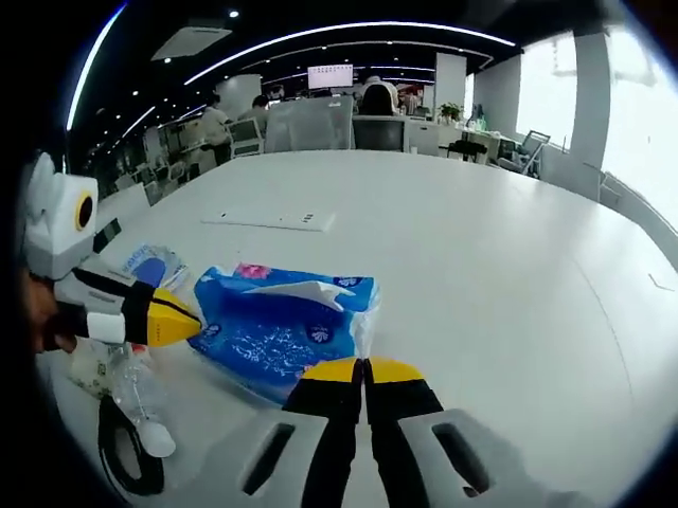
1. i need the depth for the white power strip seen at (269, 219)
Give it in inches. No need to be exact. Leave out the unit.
15
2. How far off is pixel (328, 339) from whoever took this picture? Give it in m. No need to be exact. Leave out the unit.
0.13
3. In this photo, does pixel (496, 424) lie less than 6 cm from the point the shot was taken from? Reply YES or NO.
NO.
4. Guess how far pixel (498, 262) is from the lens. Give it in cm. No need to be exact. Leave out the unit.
28
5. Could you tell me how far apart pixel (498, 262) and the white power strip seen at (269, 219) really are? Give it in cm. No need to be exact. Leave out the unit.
38
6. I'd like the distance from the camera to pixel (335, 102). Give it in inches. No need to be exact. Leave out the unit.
35
